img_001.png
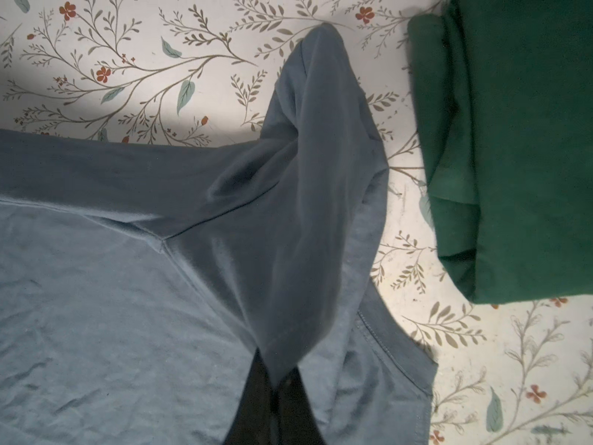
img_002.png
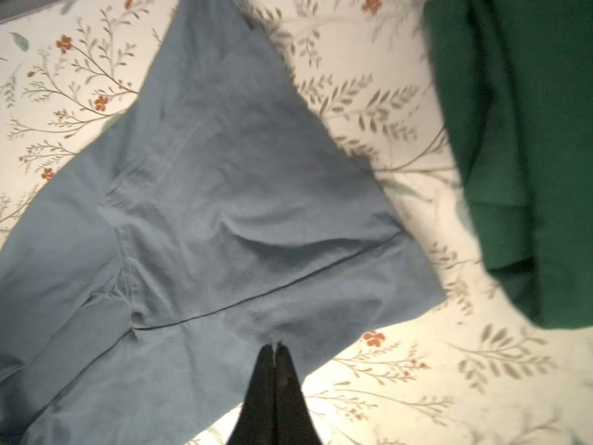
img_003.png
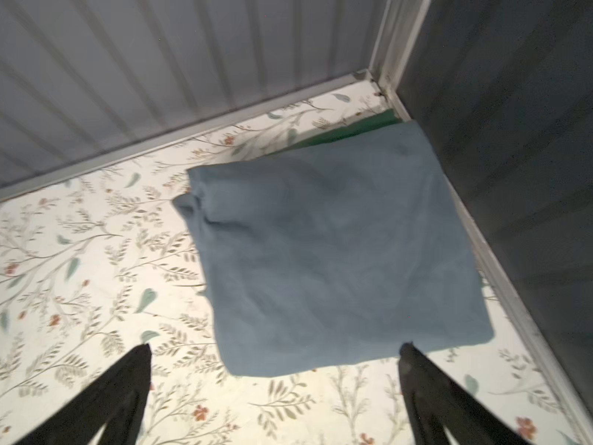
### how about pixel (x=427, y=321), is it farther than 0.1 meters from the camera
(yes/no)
Yes.

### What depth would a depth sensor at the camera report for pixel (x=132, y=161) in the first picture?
0.230 meters.

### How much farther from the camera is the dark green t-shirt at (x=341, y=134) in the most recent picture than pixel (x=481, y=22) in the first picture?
0.132 meters.

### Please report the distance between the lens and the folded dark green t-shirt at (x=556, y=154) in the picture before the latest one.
0.150 meters.

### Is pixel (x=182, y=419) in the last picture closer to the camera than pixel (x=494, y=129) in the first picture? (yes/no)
No.

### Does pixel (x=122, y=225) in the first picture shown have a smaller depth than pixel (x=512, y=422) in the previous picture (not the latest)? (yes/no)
No.

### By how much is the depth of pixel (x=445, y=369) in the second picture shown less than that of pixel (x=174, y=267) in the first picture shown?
0.036 meters.

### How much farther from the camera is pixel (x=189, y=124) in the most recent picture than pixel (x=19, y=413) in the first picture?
0.159 meters.

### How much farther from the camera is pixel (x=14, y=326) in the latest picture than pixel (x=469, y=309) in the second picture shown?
0.089 meters.

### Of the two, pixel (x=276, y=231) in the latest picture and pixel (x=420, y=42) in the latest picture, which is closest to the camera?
Pixel (x=276, y=231) in the latest picture.

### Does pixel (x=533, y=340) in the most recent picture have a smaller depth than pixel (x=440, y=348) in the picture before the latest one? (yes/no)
No.

